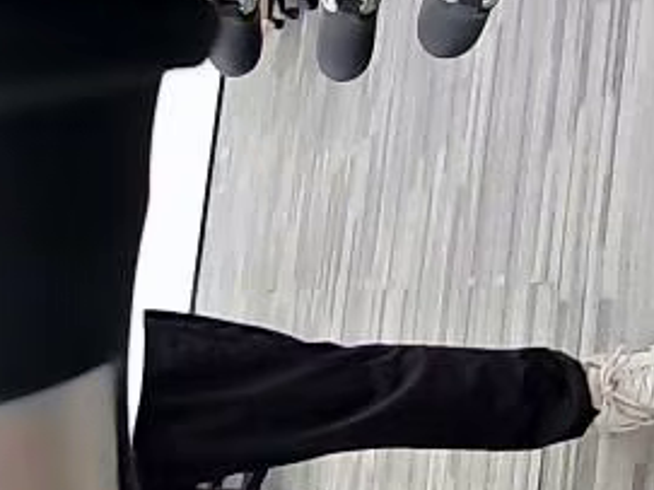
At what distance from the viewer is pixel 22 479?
0.205ft

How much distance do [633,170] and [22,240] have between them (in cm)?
112.8

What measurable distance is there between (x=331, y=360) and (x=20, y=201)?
2.717 feet

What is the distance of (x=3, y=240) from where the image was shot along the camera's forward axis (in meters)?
0.06

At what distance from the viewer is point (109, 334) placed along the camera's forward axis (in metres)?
0.07

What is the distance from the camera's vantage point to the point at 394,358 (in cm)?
90.6

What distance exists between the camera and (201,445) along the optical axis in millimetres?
778

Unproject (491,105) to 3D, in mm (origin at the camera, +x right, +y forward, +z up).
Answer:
(306, 1440, 268)

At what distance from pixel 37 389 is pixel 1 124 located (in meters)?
0.02

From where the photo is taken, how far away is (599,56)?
118.7 cm

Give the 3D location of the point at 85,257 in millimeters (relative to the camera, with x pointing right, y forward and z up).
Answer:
(-22, 63, -1)

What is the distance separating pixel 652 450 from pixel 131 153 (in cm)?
105.4

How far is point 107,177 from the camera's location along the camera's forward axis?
0.209 feet

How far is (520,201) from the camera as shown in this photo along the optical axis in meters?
1.32

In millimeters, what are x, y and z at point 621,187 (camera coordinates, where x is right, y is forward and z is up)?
(416, 1108, 83)

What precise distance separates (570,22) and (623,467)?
0.70 m

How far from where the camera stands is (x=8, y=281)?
0.06 meters
